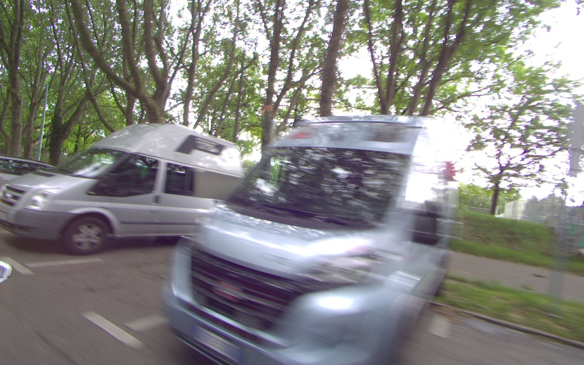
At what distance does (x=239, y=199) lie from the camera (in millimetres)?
2935

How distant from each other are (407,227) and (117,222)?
520 centimetres

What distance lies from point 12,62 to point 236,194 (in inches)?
917

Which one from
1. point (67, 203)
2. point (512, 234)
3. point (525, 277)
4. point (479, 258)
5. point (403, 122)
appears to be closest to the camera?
point (403, 122)

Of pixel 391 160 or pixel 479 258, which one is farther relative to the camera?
pixel 479 258

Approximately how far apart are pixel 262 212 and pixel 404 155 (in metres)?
1.41

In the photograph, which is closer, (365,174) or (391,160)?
(391,160)

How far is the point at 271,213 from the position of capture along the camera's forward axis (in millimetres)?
2682

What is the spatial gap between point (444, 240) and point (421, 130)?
1298mm

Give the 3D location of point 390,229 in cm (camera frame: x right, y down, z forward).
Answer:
(72, 28, 221)

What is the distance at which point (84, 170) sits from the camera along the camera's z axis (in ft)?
17.9

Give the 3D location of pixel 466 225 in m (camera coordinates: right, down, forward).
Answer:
(8.72, 1.69, 15.16)

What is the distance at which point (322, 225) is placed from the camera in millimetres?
2398

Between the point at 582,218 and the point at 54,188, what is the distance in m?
15.7

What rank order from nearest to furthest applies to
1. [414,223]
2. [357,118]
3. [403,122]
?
[414,223]
[403,122]
[357,118]

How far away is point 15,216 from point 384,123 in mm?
5512

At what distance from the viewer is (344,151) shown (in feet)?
10.1

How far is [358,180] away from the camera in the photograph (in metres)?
6.73

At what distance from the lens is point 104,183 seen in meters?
5.27

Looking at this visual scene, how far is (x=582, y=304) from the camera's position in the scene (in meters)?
5.99

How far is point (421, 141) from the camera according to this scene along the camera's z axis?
2945 millimetres

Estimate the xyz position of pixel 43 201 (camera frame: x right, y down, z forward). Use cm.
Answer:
(-388, 16, 467)

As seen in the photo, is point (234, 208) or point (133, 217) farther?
point (133, 217)
